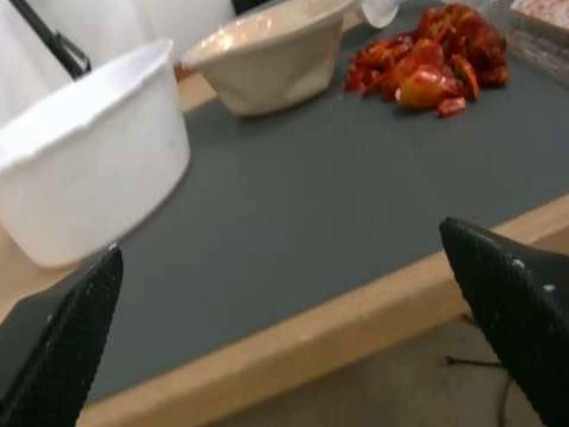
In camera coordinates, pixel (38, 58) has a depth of 68.9 centimeters.
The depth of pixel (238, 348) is 23.2 centimeters.
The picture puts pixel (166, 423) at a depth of 22.8 centimeters.
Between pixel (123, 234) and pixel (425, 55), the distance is 30.5 centimeters.
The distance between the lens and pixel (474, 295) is 11.0 centimeters.
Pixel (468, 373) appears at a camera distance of 103.0 centimeters.
